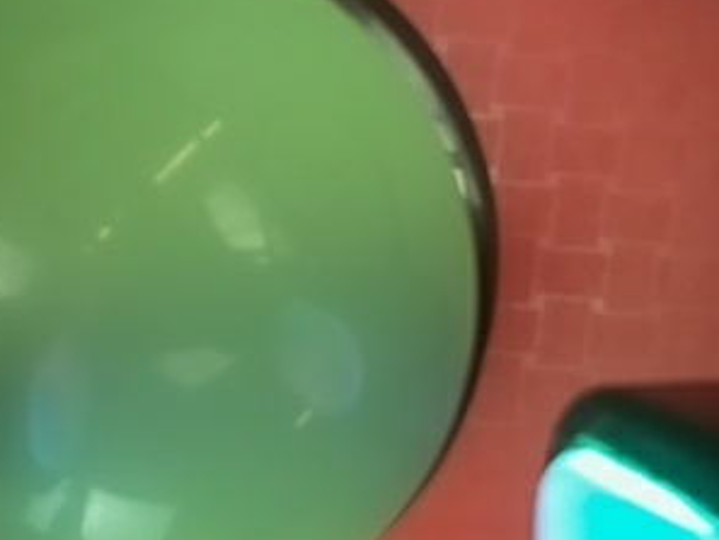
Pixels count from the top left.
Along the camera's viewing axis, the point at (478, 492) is 113 mm out.
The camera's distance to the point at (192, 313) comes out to 72 mm.
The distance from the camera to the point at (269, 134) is 71 mm.
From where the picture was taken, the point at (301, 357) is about 74 mm away.
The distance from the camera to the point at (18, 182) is 69 mm.
